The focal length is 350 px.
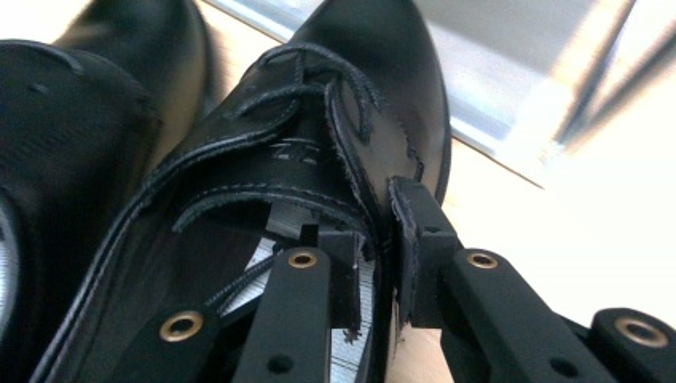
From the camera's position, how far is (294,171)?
88mm

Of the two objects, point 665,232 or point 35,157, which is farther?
point 665,232

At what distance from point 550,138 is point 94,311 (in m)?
0.236

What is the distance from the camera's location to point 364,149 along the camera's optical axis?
0.306 ft

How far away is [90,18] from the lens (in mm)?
184

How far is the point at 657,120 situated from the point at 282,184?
0.845 ft

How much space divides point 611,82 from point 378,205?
0.777 feet

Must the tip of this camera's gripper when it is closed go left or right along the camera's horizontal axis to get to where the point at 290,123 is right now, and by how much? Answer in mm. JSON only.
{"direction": "left", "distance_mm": 21}

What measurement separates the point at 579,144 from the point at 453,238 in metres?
0.128

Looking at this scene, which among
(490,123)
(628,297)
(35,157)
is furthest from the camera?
(490,123)

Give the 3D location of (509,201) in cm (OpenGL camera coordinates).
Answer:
(9.5, -0.6, -19.1)

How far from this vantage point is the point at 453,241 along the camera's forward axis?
0.249 feet

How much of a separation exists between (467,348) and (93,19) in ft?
0.753

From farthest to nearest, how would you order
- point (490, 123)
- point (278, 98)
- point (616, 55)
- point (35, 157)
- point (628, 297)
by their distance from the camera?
point (616, 55)
point (490, 123)
point (628, 297)
point (278, 98)
point (35, 157)

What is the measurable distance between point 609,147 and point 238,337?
240 millimetres

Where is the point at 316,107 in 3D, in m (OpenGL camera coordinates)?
(-0.006, 0.023, -0.097)

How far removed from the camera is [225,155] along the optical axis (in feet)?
0.305

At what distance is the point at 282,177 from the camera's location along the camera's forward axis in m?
0.086

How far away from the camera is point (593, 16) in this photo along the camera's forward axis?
0.262 m

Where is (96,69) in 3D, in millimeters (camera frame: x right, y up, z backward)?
(-81, 41, -115)

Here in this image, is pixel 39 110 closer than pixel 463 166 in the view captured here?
Yes

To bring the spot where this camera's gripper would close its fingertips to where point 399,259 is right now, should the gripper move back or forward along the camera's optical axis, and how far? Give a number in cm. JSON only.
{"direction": "back", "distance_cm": 2.8}

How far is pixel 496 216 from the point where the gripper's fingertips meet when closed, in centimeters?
10.8

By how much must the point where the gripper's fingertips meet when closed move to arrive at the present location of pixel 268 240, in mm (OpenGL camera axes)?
(-43, -18, -59)

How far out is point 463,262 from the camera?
7.1cm

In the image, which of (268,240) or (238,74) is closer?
(268,240)

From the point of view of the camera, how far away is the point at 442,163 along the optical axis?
19.4cm
